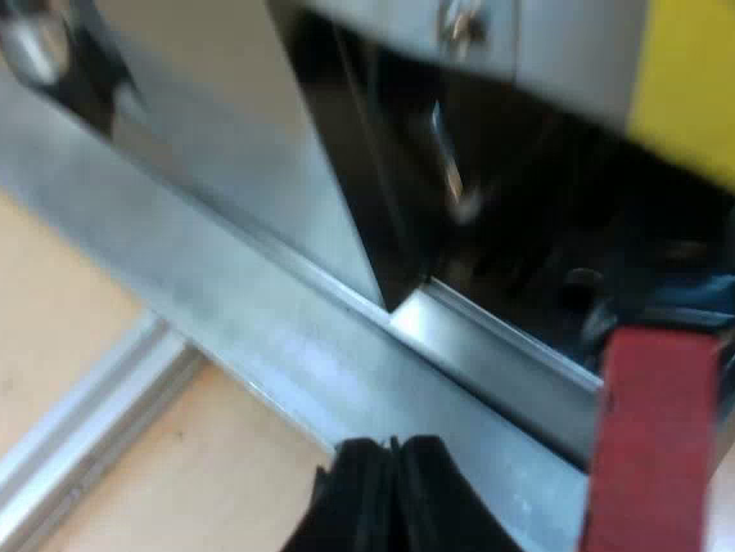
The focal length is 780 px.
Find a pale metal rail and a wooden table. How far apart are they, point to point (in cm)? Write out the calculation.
Pale metal rail: at (62, 444), depth ≈ 34.0 cm
Wooden table: at (36, 296), depth ≈ 40.6 cm
Gap in the image plane ≈ 7.7 cm
Depth gap = 40.6 − 34.0 = 6.6 cm
Distance = √(gap in the image plane² + depth gap²) = √(7.7² + 6.6²) = 10.1 cm
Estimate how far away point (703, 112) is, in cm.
12.6
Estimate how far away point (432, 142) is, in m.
0.26
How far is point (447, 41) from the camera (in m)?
0.15
